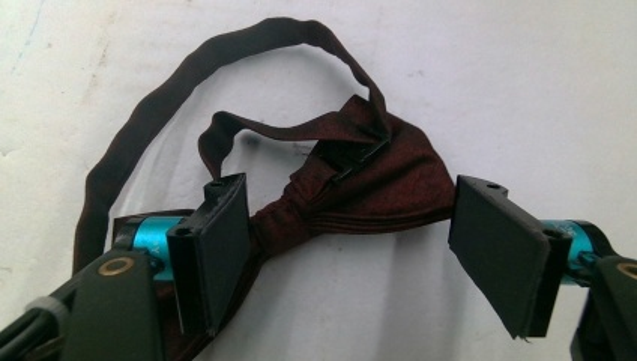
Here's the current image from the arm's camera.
- deeper of the long thin strap located at (x=150, y=113) and the surface at (x=81, y=233): the long thin strap located at (x=150, y=113)
- distance camera to the surface at (x=516, y=81): 136 millimeters
- the surface at (x=250, y=140) depth from viewpoint: 133 millimeters
- the surface at (x=489, y=297) depth: 82 millimeters
- range to the surface at (x=271, y=247): 102 millimeters
- further back: the surface at (x=173, y=106) or the surface at (x=594, y=336): the surface at (x=173, y=106)
